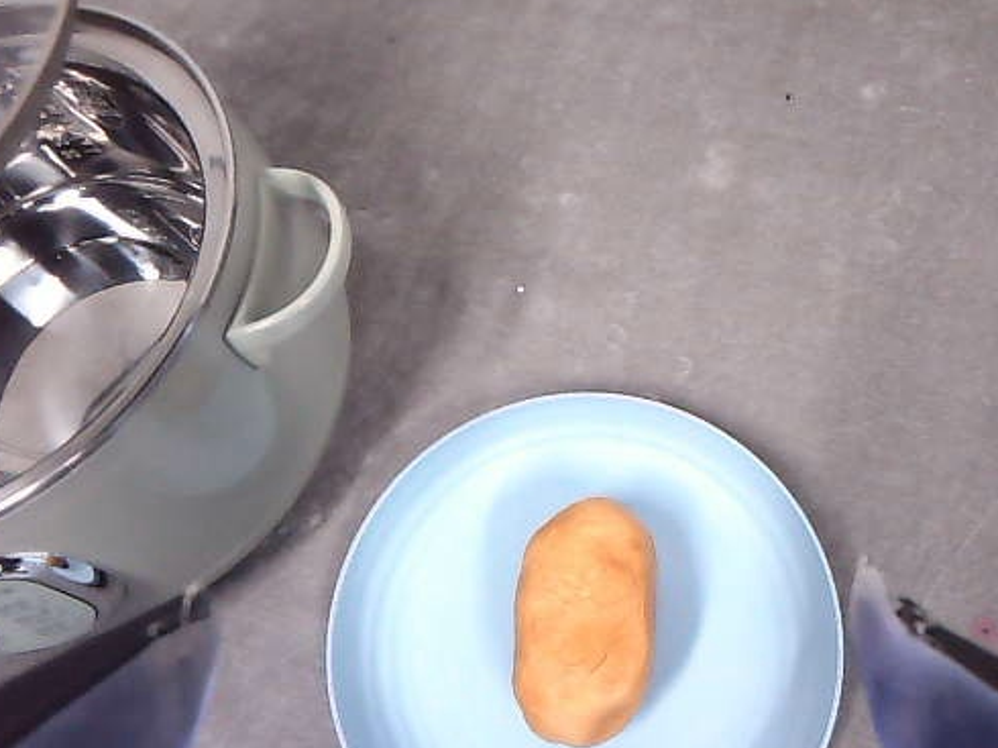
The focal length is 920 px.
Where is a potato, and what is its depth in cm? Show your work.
Pixel: (587, 590)
Opposite edges: (581, 745), (588, 500)
Apparent size = √((588 − 581)² + (745 − 500)²) = 245 px
Actual size ≈ 8.8 cm
Distance from the camera = focal length × actual size ÷ apparent size = 920 × 8.8 ÷ 245 = 33.0 cm
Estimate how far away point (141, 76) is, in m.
0.358
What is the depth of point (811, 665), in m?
0.352
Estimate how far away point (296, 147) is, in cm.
50.6
